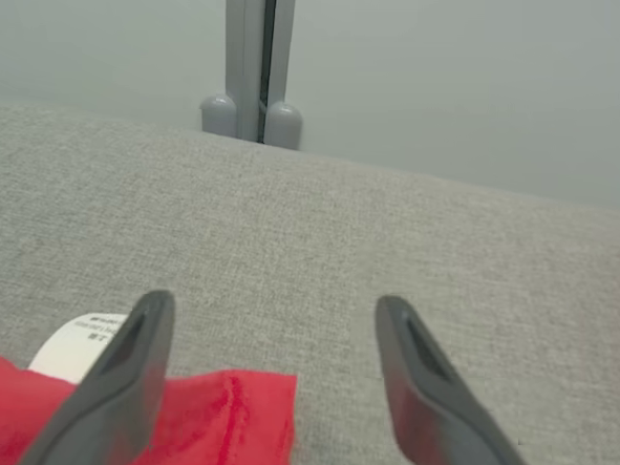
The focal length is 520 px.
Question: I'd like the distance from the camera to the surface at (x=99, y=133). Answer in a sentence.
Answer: The distance from the camera to the surface at (x=99, y=133) comes out to 26.2cm.

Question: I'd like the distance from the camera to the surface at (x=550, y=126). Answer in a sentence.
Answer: The distance from the camera to the surface at (x=550, y=126) comes out to 52.7cm.

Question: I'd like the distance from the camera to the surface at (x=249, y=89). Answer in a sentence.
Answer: The distance from the camera to the surface at (x=249, y=89) comes out to 55.5cm.

